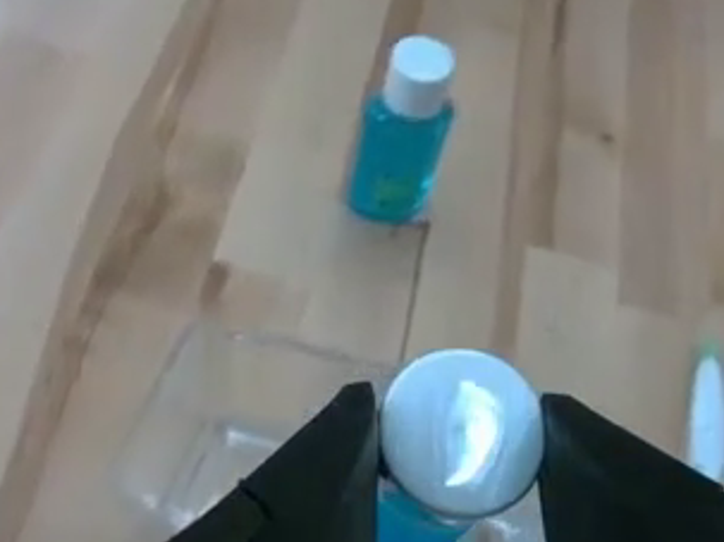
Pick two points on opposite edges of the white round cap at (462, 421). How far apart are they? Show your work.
True size ≈ 2.2 cm
Edges: (462, 349), (462, 516)
Size in the image = 516 - 349 = 167 px
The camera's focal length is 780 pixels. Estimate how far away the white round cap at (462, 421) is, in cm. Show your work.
Depth = focal length · true size / size in the image = 780 · 2.2 / 167 = 10.3 cm
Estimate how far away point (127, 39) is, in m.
0.374
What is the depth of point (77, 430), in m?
0.282
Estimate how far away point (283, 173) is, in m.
0.348
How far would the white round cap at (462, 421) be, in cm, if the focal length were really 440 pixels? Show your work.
Depth = focal length · true size / size in the image = 440 · 2.2 / 167 = 5.8 cm
